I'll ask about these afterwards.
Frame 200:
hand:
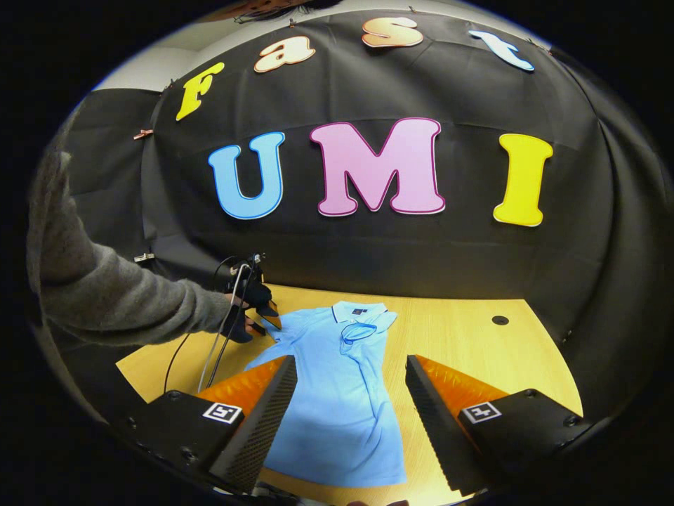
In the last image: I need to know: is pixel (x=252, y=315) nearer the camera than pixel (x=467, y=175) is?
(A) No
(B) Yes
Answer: A
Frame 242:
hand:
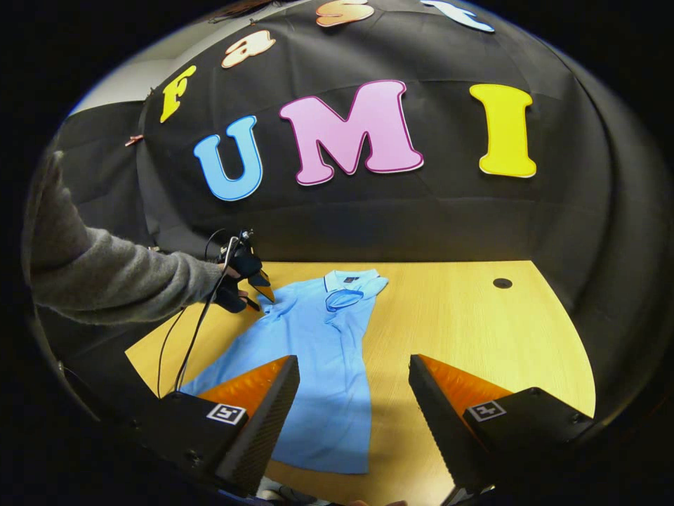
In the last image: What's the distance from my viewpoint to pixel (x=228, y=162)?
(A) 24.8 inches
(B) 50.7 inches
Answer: A
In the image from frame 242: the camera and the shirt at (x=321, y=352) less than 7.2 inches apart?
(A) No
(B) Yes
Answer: A
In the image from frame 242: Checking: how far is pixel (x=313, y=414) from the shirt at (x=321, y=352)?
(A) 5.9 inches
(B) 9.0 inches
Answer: A
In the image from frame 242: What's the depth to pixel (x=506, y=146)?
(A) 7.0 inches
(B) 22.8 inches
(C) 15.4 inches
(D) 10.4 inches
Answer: C
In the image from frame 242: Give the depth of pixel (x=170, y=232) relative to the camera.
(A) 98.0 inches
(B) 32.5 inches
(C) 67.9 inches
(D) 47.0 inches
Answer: B
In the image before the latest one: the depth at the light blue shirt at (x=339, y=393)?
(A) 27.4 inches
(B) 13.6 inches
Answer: B
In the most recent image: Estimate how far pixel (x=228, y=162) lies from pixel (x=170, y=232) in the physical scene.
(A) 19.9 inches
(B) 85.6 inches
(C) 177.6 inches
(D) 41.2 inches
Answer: A
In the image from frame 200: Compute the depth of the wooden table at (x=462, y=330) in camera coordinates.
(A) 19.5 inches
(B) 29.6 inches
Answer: A
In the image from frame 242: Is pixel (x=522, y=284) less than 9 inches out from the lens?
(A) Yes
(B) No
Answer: B
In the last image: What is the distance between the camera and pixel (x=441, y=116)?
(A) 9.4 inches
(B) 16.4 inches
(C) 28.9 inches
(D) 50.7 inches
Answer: B
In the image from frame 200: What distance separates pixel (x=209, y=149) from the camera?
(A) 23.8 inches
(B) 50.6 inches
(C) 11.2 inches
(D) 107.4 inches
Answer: A
